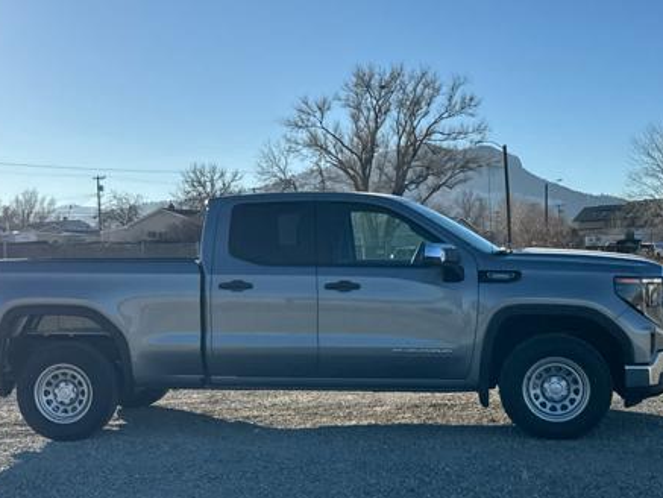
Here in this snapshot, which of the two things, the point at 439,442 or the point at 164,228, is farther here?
the point at 164,228

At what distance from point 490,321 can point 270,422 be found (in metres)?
2.25

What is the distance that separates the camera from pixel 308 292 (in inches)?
271

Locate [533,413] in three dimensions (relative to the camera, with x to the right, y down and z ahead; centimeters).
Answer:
(157, 129, 681)

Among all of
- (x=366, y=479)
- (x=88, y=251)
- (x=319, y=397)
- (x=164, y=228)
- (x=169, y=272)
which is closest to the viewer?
(x=366, y=479)

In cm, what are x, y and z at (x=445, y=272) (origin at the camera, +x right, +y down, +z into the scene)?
(88, 18, 679)

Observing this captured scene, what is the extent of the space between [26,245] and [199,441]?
119 feet

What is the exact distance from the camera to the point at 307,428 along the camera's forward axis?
7.44m

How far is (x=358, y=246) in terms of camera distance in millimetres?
7024

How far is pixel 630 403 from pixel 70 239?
64.7 m

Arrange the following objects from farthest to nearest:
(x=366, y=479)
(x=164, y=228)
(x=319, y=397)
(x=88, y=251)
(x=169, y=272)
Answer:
(x=164, y=228)
(x=88, y=251)
(x=319, y=397)
(x=169, y=272)
(x=366, y=479)

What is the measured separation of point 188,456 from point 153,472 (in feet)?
1.60

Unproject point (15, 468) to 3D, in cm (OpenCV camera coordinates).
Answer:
(-229, 159, 616)

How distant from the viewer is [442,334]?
22.3ft

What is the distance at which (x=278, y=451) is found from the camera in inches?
260

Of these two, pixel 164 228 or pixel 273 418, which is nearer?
pixel 273 418

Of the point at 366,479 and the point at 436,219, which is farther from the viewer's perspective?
the point at 436,219

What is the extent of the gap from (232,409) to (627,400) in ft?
11.9

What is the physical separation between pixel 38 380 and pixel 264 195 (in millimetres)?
2427

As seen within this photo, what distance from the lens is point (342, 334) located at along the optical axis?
686cm

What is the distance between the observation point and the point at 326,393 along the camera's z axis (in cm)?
908

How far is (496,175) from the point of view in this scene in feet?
263

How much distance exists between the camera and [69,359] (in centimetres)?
705
